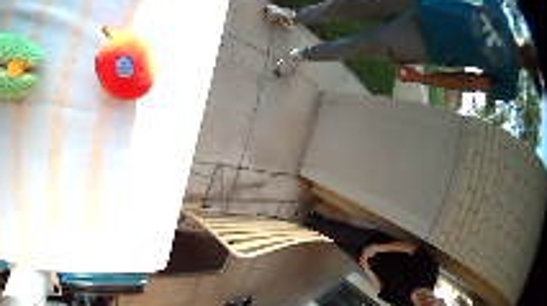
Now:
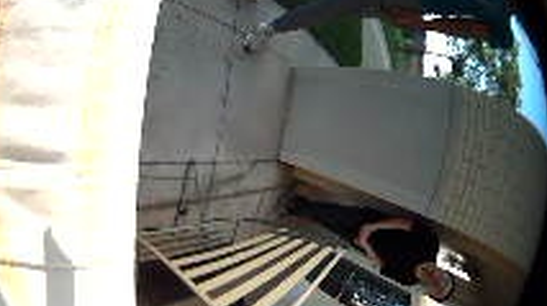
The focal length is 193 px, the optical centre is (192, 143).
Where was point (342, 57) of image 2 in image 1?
[372, 84]
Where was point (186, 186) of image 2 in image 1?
[212, 185]
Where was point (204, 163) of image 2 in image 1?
[230, 167]
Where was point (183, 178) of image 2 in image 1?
[211, 177]
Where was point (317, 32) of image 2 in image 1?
[348, 60]
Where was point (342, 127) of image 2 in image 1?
[359, 150]
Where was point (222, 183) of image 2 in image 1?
[243, 188]
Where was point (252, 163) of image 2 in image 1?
[274, 174]
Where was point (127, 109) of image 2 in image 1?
[196, 115]
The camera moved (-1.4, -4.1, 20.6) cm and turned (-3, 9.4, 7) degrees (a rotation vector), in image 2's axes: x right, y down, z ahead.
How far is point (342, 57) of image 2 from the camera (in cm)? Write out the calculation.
Match in image 1: (372, 84)
Lens distortion: too large to triangulate
Depth ≈ 194.0 cm
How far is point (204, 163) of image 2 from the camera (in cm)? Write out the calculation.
Match in image 1: (230, 167)
Lens distortion: small
With the camera's turn undone = (230, 167) rotated by (3, -9.4, -7) degrees = (200, 154)
Disparity in y = 154 − 163 = -9 px, too small to triangulate
Depth ≈ 110.6 cm
